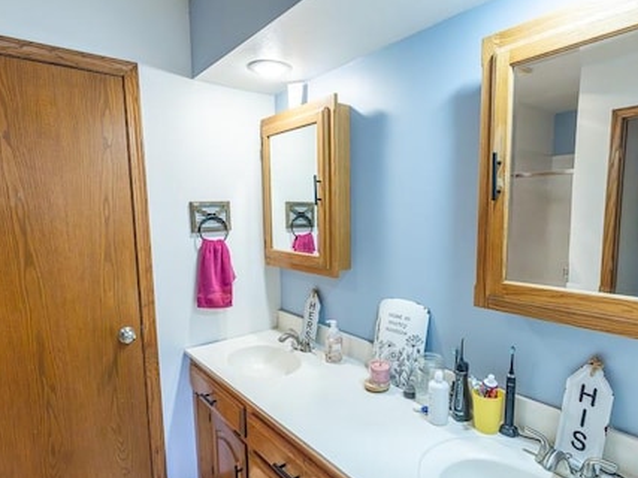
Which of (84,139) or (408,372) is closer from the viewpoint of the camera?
(408,372)

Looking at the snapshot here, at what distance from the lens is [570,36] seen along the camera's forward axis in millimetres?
904

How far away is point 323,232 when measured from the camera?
1.69 metres

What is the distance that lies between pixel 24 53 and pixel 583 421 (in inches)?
85.2

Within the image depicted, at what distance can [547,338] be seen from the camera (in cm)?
108

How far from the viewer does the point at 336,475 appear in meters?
1.00

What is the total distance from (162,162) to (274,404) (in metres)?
1.18

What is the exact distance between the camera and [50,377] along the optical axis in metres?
1.61

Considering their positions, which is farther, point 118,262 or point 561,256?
point 118,262

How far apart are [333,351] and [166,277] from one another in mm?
850

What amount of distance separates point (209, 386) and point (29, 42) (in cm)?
148

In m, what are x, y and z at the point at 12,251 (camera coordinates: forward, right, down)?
(1.54, -1.13, 0.05)

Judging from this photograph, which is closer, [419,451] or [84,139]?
[419,451]

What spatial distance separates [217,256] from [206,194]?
0.30 meters

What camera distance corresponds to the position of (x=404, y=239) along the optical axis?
1.49 meters

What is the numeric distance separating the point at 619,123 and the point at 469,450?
91 centimetres

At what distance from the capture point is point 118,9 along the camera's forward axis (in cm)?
175

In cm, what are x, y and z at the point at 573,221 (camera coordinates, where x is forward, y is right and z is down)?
(98, 65, -4)

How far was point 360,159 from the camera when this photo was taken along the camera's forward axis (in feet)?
5.39

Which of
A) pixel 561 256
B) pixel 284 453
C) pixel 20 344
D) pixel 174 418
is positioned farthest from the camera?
pixel 174 418

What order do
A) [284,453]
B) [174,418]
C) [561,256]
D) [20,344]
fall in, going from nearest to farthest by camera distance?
1. [561,256]
2. [284,453]
3. [20,344]
4. [174,418]

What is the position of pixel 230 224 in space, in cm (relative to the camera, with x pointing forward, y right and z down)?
(205, -44, -6)

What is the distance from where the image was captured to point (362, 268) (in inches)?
66.2
